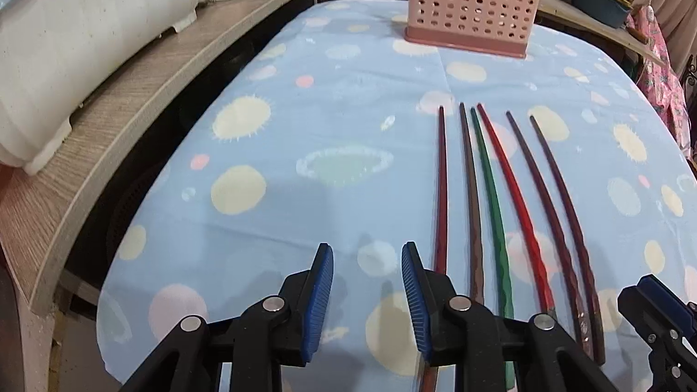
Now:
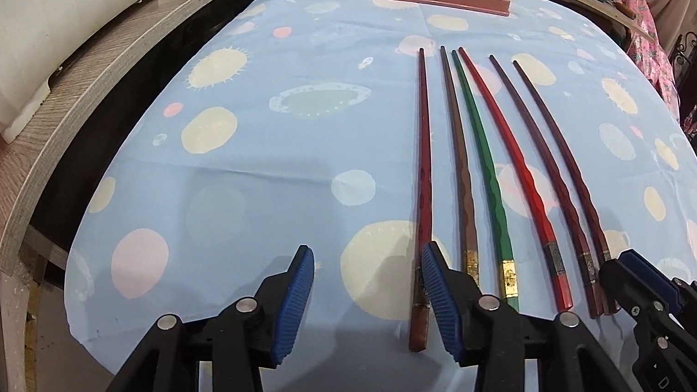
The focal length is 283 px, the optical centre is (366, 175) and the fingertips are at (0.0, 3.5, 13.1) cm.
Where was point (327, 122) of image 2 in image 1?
[351, 189]
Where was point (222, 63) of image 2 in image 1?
[246, 114]
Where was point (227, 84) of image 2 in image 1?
[252, 139]
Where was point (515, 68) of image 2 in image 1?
[531, 124]
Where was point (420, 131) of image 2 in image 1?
[438, 201]
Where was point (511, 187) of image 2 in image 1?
[519, 255]
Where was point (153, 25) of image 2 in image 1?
[176, 72]
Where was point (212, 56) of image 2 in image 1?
[235, 104]
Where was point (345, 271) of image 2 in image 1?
[369, 335]
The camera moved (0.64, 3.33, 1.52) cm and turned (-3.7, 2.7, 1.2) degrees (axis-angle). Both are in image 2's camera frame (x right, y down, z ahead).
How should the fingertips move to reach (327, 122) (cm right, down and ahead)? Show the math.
Match in image 1: (351, 189)
Lens distortion: small
With the camera's turn undone = (351, 189) rotated by (3.7, -2.7, -1.2) degrees = (338, 171)
Parallax in y = 171 − 122 = 49 px
Pixels from centre = 171 − 175 = -4 px
Depth = (focal length × move down − pixels from centre × move ahead) / parallax = (283 × 3.33 − (-4) × 1.52) / 49 = (942.39 − (-6.08)) / 49 = 948.47 / 49 = 19.4 cm
Right of the camera = (x − centre x) × depth / focal length = (327 − 366) × 19.4 / 283 = -2.7 cm
Down from the camera = (y − centre y) × depth / focal length = (122 − 175) × 19.4 / 283 = -3.6 cm
From the fingertips = (right, down, depth) − fingertips = (-2.7, -3.6, 19.4) − (0.0, 3.5, 13.1) = (-2.7, -7.1, 6.3) cm
Between the fingers? no
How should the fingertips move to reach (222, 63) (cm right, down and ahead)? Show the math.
Match in image 1: (246, 114)
Lens distortion: too large to triangulate
Depth ≈ 23.5 cm
Right of the camera ≈ -14.0 cm
Down from the camera ≈ -10.9 cm
From the fingertips = (right, down, depth) − fingertips = (-14.0, -10.9, 23.5) − (0.0, 3.5, 13.1) = (-14.0, -14.4, 10.4) cm
Between the fingers? no
